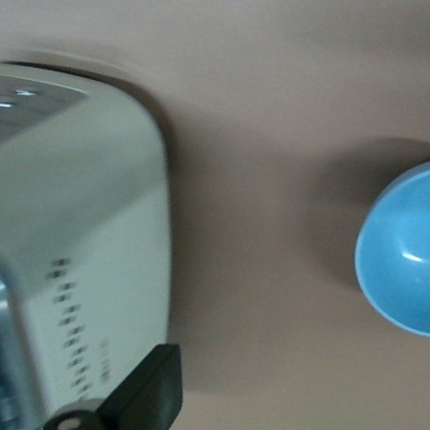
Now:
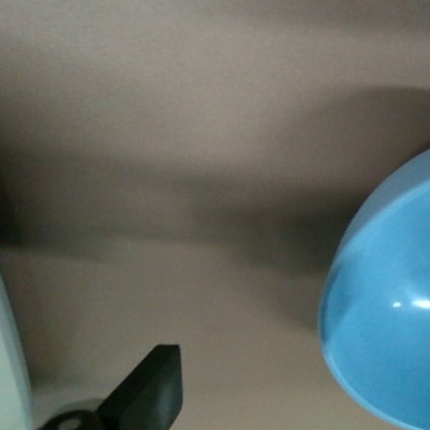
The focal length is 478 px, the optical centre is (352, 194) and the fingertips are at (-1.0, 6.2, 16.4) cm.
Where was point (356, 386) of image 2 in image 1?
[374, 299]
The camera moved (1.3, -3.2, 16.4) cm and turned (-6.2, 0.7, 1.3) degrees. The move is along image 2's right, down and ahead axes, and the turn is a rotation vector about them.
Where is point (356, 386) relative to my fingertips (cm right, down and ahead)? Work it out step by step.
In image 1: (374, 299)
Lens distortion: small
With the camera's turn undone = (374, 299) rotated by (6.2, -0.7, -1.3) degrees = (370, 245)
Parallax in y = 245 - 386 = -141 px
Pixels from centre = 245 - 194 = 51 px
Depth = (focal length * move down - pixels from centre * move ahead) / parallax = (478 * (-3.2) - 51 * 16.4) / (-141) = (-1529.6 - 836.4) / (-141) = -2366 / (-141) = 16.8 cm
Right of the camera = (x - centre x) * depth / focal length = (356 - 352) * 16.8 / 478 = 0.1 cm
Down from the camera = (y - centre y) * depth / focal length = (386 - 194) * 16.8 / 478 = 6.7 cm
Offset = (right, down, depth) - fingertips = (0.1, 6.7, 16.8) - (-1.0, 6.2, 16.4) = (1.1, 0.5, 0.4) cm
If I closed now, would that point be between the fingertips? yes
